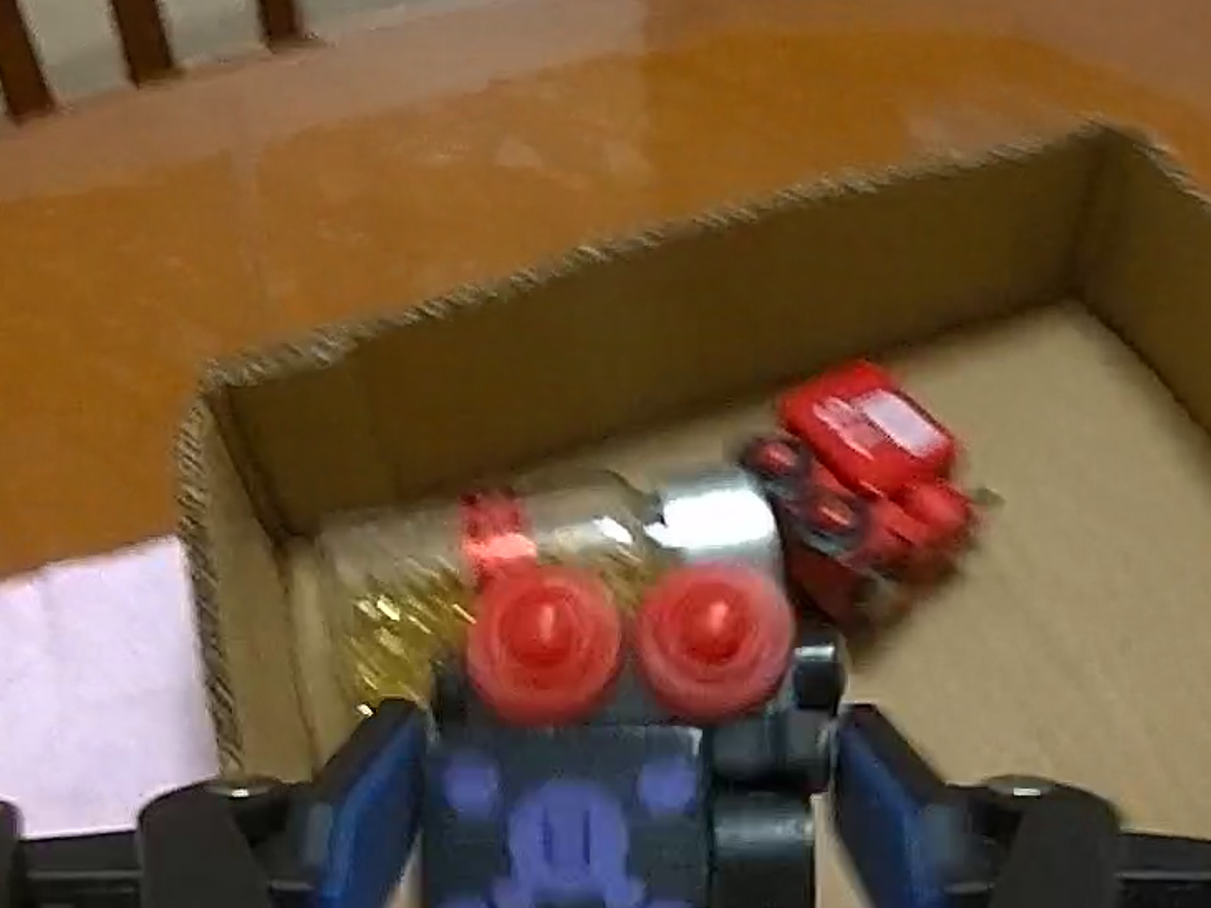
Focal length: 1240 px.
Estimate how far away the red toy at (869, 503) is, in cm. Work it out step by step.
True size ≈ 5.4 cm
Edges: (817, 380), (907, 590)
Size in the image = √((907 − 817)² + (590 − 380)²) = 228 px
Distance from the camera = focal length × true size ÷ size in the image = 1240 × 5.4 ÷ 228 = 29.4 cm
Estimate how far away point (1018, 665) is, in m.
0.269
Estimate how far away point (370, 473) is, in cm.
29.5
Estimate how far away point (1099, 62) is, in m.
0.459
